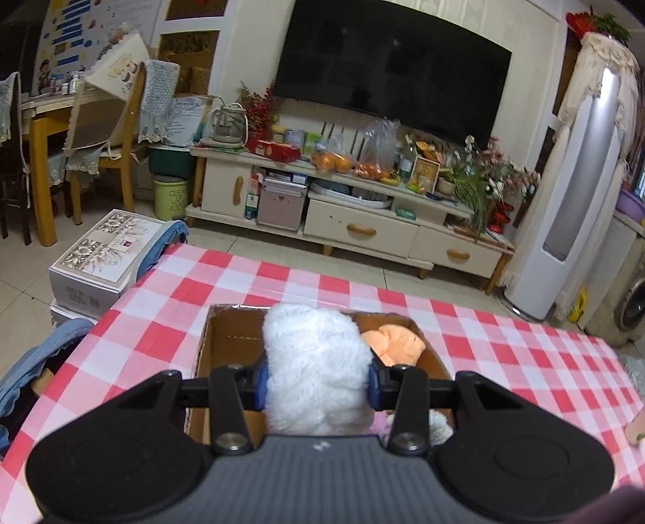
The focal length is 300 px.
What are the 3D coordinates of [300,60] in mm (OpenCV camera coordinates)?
(-95, -1043, 1126)

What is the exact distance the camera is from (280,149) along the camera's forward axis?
1140mm

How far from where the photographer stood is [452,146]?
1326 mm

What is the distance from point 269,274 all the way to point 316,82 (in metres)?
1.17

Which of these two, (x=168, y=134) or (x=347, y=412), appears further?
(x=168, y=134)

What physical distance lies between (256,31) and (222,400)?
1653 millimetres

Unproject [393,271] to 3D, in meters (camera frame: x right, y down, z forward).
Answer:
(0.349, -0.055, 1.425)

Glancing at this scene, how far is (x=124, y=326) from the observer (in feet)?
1.01

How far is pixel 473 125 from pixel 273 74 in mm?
1021

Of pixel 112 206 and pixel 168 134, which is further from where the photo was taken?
pixel 112 206

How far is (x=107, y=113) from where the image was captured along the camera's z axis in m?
0.92

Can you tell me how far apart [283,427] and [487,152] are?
5.286 feet

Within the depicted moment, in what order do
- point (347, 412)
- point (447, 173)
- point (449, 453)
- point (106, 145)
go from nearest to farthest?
point (449, 453)
point (347, 412)
point (106, 145)
point (447, 173)

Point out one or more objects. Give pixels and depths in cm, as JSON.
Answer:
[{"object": "carton", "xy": [100, 253], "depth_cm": 40.8}, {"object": "orange plush", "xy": [397, 343], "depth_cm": 24.6}, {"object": "white fluffy plush", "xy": [315, 362], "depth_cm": 11.3}, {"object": "TV cabinet", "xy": [355, 217], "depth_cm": 128.7}, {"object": "open cardboard box", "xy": [226, 343], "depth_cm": 26.7}]

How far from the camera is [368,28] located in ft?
3.32

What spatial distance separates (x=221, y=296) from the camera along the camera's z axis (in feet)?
1.32

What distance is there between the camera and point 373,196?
1.30m

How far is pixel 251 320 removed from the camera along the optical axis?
258mm
